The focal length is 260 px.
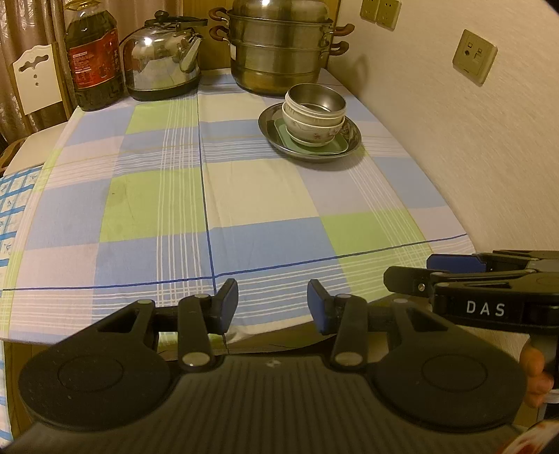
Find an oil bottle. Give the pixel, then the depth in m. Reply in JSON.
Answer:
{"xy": [93, 59], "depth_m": 0.441}

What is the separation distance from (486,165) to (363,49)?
1.630 ft

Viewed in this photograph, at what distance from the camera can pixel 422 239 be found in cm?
38.8

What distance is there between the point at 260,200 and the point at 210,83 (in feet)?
1.584

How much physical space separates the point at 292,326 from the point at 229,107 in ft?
1.695

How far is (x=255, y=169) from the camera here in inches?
17.77

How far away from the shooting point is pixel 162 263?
321mm

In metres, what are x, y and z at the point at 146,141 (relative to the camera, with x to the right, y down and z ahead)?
(-0.267, -0.170, 0.484)

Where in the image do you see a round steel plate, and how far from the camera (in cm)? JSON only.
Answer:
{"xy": [353, 138], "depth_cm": 50.2}

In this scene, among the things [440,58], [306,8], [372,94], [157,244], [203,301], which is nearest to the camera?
[203,301]

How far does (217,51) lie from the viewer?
2.278ft

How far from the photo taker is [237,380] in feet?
0.173

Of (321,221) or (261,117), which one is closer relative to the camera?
(321,221)

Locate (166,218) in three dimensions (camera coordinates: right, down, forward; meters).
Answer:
(-0.161, -0.006, 0.367)

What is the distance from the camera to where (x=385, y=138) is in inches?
22.54

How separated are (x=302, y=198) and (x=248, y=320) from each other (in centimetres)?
21.2

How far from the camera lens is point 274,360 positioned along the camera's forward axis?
0.061 m

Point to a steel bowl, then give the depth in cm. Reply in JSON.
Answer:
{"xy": [316, 100], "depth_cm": 49.2}

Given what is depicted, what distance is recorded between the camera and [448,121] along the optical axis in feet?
1.394

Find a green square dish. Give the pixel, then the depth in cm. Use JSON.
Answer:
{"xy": [337, 148], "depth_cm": 50.2}

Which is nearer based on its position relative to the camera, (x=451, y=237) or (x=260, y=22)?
(x=451, y=237)

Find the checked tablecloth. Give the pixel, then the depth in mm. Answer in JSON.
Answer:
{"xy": [245, 196], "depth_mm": 409}

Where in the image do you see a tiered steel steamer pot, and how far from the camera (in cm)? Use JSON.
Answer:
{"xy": [280, 49], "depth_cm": 53.3}
